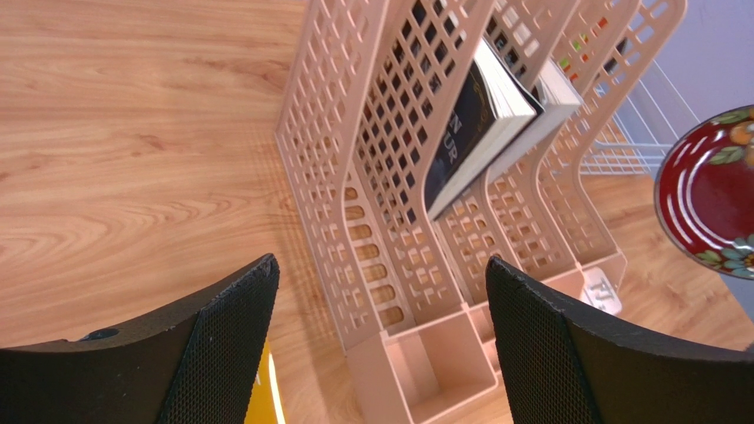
> Compared with the left side of the image, does the right side show more or less of the pink slotted organizer at pixel (514, 208)?
more
> If the image were rotated by four quarter turns, would the dark red floral plate at pixel (705, 177) sit on the right or left?
right
